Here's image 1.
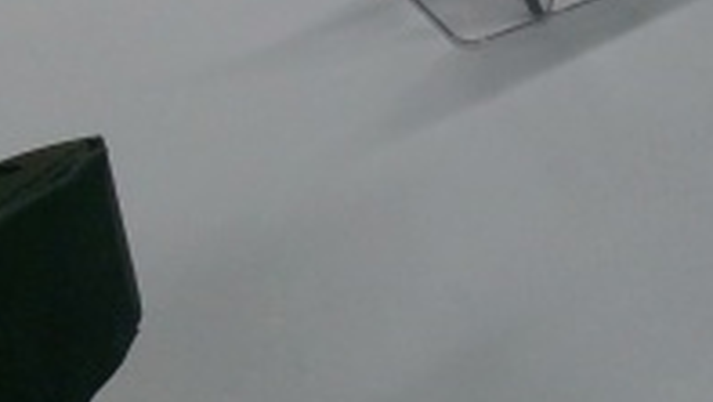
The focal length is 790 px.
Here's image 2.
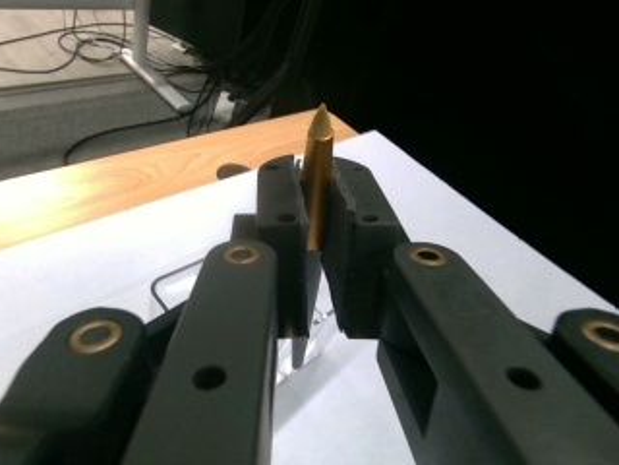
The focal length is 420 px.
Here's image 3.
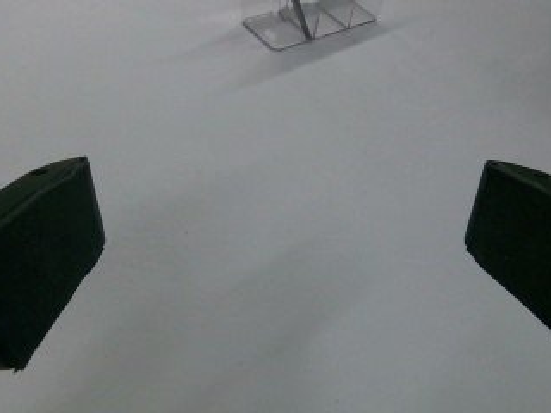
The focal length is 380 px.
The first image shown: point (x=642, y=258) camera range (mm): 244
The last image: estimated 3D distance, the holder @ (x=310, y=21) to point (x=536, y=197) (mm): 293
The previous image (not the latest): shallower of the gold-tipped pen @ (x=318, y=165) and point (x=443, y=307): point (x=443, y=307)
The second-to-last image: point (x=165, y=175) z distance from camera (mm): 446
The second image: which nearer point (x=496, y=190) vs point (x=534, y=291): point (x=534, y=291)
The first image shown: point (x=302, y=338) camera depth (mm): 227
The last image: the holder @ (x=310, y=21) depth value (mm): 320
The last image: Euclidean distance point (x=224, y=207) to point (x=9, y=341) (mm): 167
